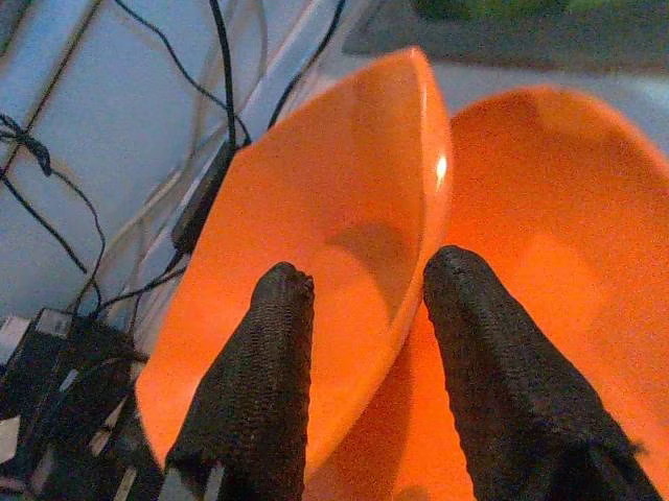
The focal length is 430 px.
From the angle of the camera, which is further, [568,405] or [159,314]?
[159,314]

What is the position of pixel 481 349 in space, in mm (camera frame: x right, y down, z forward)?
(23, 15, 70)

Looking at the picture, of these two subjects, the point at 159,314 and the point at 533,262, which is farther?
the point at 159,314

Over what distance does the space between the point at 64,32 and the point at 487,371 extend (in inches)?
18.39

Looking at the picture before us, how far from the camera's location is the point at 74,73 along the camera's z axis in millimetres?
397

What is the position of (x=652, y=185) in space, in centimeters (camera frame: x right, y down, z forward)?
(8.6, -1.9, 11.6)

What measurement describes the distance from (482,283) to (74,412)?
1.561ft

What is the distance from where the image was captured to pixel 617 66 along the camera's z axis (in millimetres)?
166

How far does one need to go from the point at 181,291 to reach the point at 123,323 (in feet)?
1.032

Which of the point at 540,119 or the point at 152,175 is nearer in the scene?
the point at 540,119

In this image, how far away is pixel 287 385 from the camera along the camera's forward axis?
68 mm

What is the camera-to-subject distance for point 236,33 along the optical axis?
430 millimetres

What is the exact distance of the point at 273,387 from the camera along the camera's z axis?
2.52 inches

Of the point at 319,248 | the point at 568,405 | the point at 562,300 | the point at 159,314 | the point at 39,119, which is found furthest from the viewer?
the point at 159,314

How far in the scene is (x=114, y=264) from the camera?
49.3 cm

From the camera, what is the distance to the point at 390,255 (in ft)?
0.654

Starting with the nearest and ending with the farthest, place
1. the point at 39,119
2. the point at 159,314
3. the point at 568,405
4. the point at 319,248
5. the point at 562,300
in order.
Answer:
the point at 568,405, the point at 562,300, the point at 319,248, the point at 39,119, the point at 159,314

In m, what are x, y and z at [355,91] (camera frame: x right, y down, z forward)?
(0.007, -0.072, 0.185)

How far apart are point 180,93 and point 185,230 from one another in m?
0.142

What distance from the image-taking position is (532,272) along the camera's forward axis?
14.8 cm

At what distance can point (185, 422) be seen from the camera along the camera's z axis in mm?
63

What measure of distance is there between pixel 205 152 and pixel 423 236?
0.414m

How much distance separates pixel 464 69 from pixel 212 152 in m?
0.307
